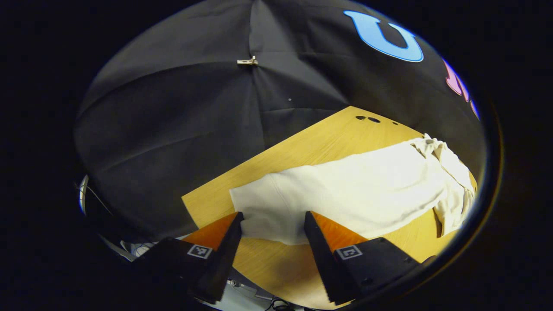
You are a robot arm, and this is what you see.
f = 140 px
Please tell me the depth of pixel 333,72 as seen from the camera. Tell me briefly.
Looks like 0.475 m.
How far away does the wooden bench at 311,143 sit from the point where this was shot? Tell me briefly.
About 0.288 m from the camera.
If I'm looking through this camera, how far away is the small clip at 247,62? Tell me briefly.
It's about 0.467 m away.
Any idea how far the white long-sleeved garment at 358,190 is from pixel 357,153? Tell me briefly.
I'd say 0.119 m.
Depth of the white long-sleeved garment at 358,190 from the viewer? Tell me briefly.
Around 0.166 m.
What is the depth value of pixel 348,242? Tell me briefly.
I'd say 0.075 m.
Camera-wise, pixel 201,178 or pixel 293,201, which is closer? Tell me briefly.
Pixel 293,201 is closer to the camera.
